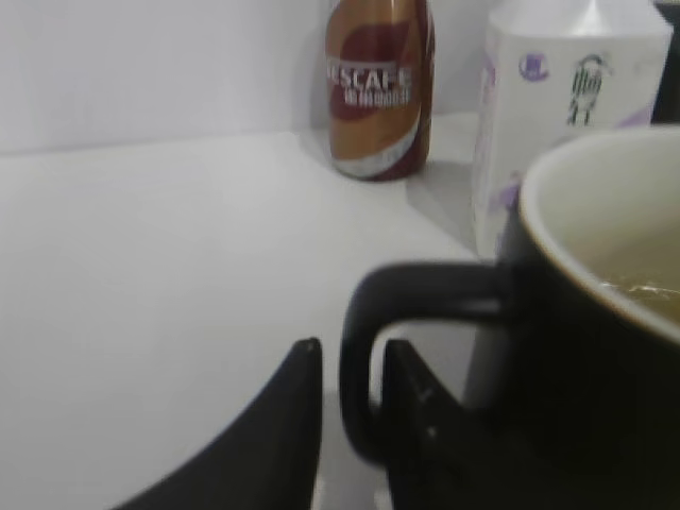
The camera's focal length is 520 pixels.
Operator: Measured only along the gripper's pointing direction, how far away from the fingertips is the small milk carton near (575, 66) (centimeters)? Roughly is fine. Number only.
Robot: 8
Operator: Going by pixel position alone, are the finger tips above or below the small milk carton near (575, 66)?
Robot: below
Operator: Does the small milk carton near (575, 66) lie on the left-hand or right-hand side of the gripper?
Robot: right
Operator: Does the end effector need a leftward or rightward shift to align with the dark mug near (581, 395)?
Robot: right
